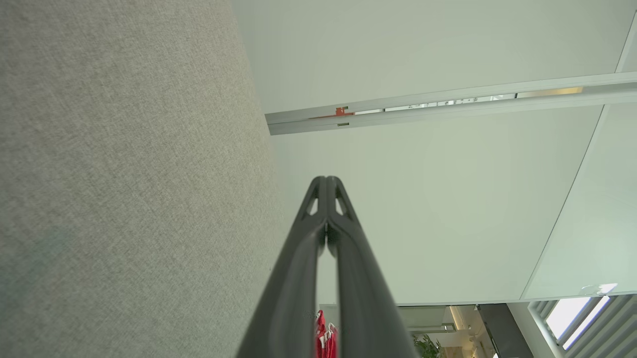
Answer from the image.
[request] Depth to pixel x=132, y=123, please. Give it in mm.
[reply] 161
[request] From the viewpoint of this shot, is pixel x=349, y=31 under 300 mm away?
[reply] no
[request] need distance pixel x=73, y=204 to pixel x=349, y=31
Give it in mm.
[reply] 656
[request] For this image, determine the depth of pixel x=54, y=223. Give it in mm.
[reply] 116
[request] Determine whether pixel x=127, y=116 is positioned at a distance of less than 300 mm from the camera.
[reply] yes
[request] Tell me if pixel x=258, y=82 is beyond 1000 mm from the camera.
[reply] no
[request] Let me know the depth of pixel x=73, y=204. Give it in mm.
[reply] 125
